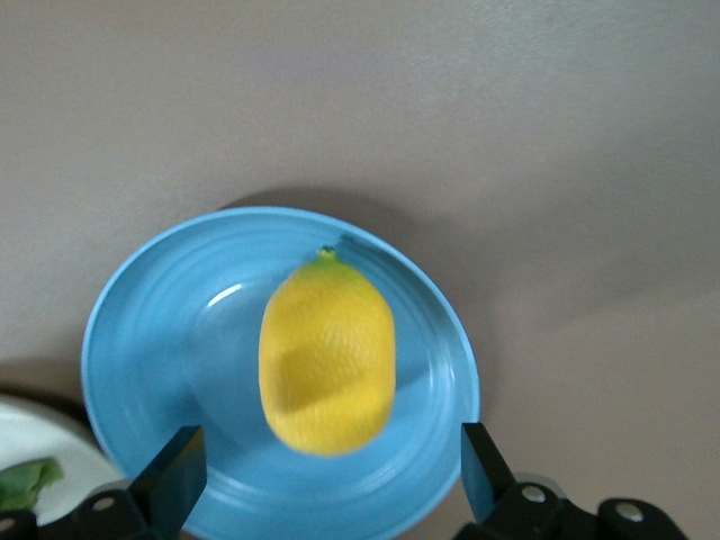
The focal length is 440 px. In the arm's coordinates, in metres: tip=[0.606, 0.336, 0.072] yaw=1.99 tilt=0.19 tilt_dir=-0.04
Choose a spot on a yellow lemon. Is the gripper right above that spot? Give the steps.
Yellow lemon: pixel (329, 356)
Where the gripper would land: (338, 409)
Gap right in the image ≈ -0.005 m
Gap up in the image ≈ 0.022 m
Image right, in the arm's axes = (cos(yaw), sin(yaw)) = (cos(1.99), sin(1.99)) = (-0.407, 0.913)
Image up, in the arm's axes = (-sin(yaw), cos(yaw)) = (-0.913, -0.407)
Move = gap right · image right + gap up · image up = -0.005 · (-0.407, 0.913) + 0.022 · (-0.913, -0.407) = (-0.018, -0.014) m
Target = tip + move = (0.606, 0.336) + (-0.018, -0.014) = (0.588, 0.322) m
Distance to move = √((-0.018)² + (-0.014)²) = 0.023 m
Lined up (within 0.02 m)? 0.023 ≥ 0.02, so no
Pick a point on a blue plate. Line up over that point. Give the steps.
Blue plate: pixel (145, 326)
Where the gripper would land: (338, 409)
Gap right in the image ≈ -0.108 m
Gap up in the image ≈ 0.012 m
Image right, in the arm's axes = (cos(yaw), sin(yaw)) = (cos(1.99), sin(1.99)) = (-0.407, 0.913)
Image up, in the arm's axes = (-sin(yaw), cos(yaw)) = (-0.913, -0.407)
Move = gap right · image right + gap up · image up = -0.108 · (-0.407, 0.913) + 0.012 · (-0.913, -0.407) = (0.033, -0.103) m
Target = tip + move = (0.606, 0.336) + (0.033, -0.103) = (0.639, 0.233) m
Distance to move = √(0.033² + (-0.103)²) = 0.108 m
Lined up before the move (within 0.02 m)? 0.108 ≥ 0.02, so no
